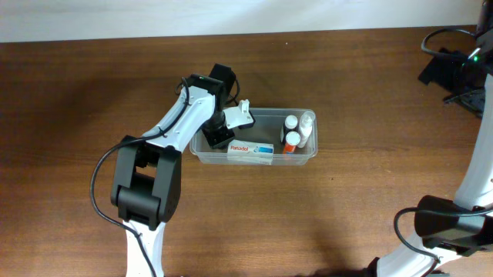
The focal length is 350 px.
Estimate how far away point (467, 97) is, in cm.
58.8
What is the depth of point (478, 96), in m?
0.584
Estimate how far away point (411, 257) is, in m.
0.571
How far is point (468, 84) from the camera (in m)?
0.548
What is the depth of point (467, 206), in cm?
43.7
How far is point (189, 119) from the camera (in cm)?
59.6
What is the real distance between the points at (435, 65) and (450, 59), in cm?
2.7
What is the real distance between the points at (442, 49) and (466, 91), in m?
0.100
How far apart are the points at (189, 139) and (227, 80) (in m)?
0.224
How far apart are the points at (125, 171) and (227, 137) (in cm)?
34.2
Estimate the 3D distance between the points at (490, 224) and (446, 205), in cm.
8.1
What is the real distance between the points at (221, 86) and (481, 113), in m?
0.458
